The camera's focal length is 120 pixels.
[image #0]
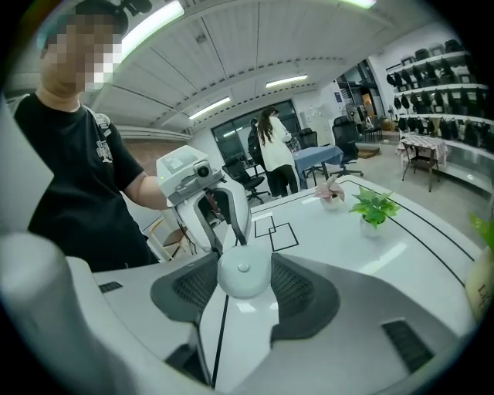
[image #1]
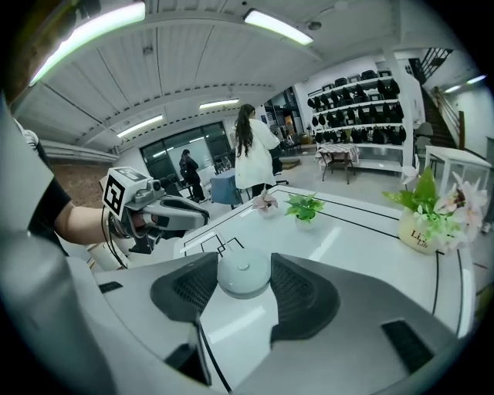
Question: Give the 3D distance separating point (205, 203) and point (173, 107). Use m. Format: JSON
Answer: {"value_m": 2.97}

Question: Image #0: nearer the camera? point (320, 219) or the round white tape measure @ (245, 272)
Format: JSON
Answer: {"value": "round white tape measure @ (245, 272)"}

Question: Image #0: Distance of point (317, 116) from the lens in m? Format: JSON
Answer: {"value_m": 3.46}

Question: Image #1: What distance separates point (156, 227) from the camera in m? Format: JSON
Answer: {"value_m": 0.16}

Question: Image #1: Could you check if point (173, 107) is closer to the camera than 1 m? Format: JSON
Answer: {"value": false}

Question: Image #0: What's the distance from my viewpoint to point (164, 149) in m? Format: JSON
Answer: {"value_m": 3.08}

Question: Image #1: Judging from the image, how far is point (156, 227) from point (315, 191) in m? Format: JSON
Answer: {"value_m": 2.36}

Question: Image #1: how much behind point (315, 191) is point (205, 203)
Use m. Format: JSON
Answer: {"value_m": 1.26}

